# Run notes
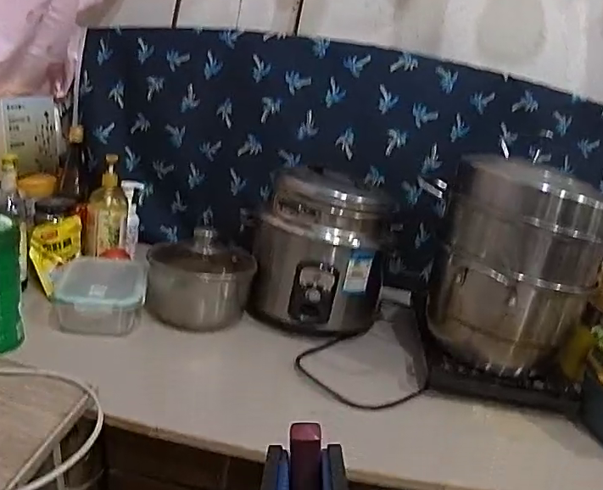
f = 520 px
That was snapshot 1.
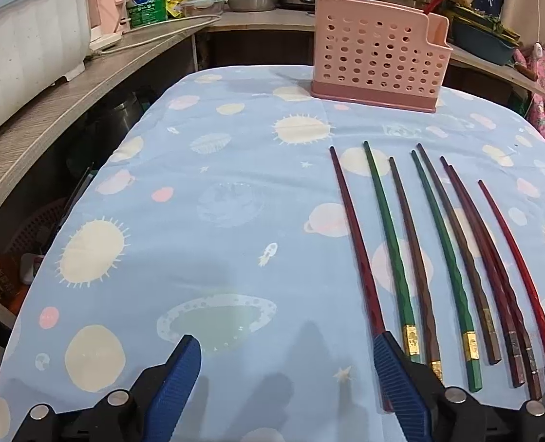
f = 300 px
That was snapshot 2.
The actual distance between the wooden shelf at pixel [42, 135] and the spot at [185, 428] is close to 30.2cm.
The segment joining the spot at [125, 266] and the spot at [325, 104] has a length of 30.3cm.
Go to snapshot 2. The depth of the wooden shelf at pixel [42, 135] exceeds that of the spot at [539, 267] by 4.7cm.
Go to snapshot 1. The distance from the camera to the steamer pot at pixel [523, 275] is 72.2cm.
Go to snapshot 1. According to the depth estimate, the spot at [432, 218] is 109.4cm from the camera.
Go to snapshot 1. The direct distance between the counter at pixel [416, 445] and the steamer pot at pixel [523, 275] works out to 29.5cm.
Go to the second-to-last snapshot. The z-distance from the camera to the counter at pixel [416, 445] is 64.1cm.
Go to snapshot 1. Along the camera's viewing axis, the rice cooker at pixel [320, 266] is 84.6cm out.
